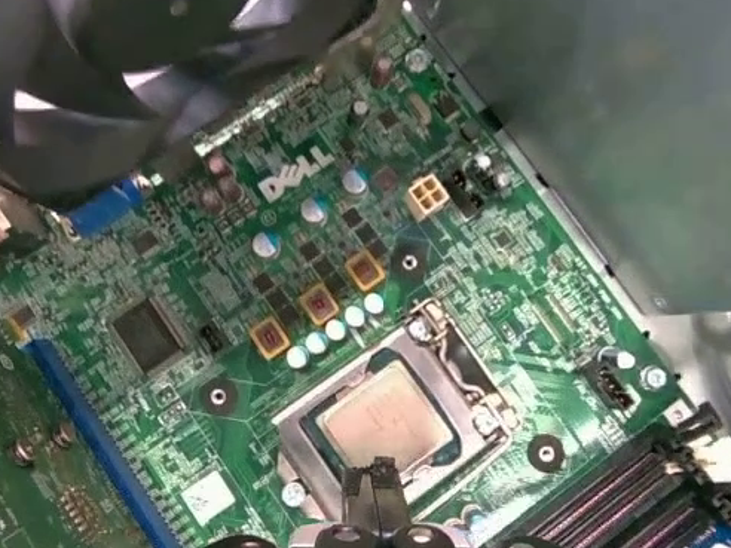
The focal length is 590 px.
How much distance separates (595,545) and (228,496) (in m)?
0.115

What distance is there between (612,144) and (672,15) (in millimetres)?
47

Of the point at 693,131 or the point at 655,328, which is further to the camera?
the point at 655,328

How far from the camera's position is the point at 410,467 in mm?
184

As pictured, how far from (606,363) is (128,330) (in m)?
0.153

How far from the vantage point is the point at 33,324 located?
18.3cm

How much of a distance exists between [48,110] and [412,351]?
123 millimetres

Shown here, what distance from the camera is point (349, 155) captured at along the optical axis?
19.8 cm

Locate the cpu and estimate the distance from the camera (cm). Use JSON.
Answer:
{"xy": [381, 422], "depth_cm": 18.4}

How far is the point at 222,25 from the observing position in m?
0.112

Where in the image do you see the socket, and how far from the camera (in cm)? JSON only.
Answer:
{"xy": [290, 438], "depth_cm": 18.2}

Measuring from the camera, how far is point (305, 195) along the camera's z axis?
19.6 centimetres

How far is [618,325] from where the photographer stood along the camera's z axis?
7.88 inches

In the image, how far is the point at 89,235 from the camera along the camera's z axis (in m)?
0.188

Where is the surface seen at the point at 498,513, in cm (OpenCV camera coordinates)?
(4.2, 7.6, 19.0)

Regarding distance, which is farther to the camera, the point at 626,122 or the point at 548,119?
the point at 548,119

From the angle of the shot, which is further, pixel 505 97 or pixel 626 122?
pixel 505 97

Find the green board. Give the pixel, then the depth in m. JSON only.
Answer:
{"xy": [516, 253], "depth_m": 0.200}

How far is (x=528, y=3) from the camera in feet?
0.520

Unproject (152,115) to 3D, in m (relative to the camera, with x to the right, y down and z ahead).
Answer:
(-0.051, -0.038, 0.136)
